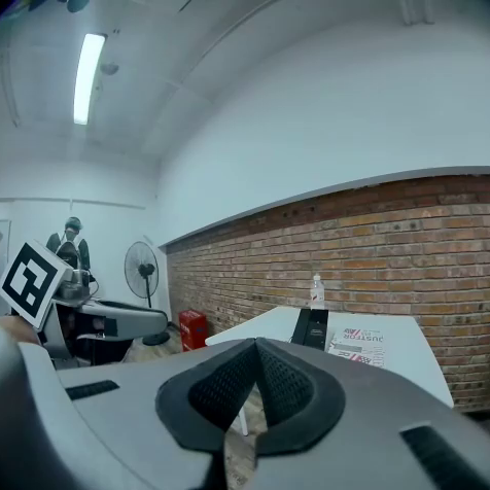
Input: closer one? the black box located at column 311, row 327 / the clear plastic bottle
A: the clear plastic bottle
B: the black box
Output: B
